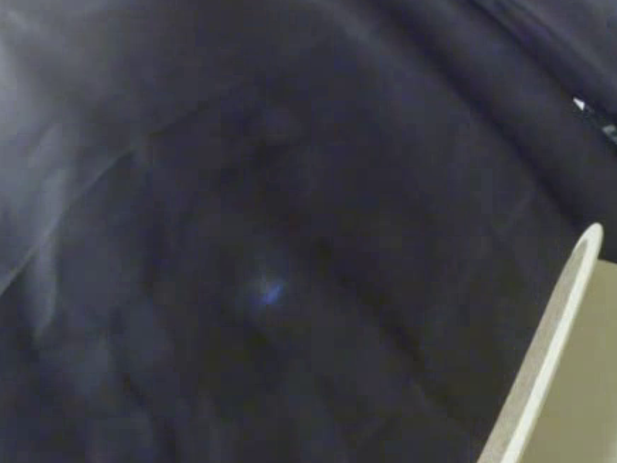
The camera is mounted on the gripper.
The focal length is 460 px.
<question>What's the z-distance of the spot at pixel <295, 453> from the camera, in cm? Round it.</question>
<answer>40 cm</answer>
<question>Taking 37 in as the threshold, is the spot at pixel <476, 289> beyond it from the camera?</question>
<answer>no</answer>
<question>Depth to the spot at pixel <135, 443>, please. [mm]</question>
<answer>381 mm</answer>
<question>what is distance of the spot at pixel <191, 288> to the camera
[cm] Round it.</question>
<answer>45 cm</answer>
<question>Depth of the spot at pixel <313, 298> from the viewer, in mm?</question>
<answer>462 mm</answer>
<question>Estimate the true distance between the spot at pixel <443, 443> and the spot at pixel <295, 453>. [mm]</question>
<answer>159 mm</answer>
